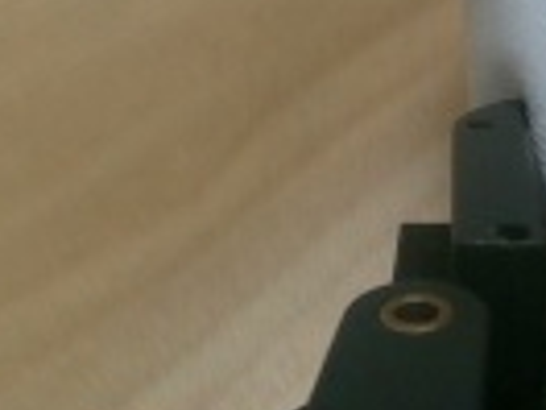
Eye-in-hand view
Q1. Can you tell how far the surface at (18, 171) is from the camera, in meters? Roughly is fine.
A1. about 0.16 meters

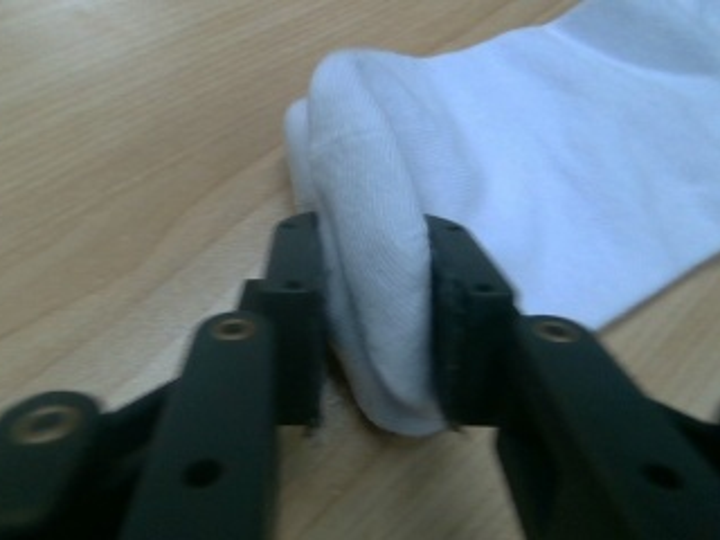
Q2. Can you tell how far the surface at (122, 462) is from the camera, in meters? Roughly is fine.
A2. about 0.06 meters

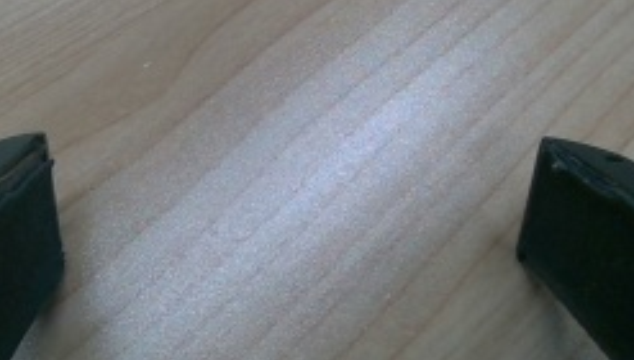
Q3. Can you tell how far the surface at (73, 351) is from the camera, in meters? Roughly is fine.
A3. about 0.09 meters

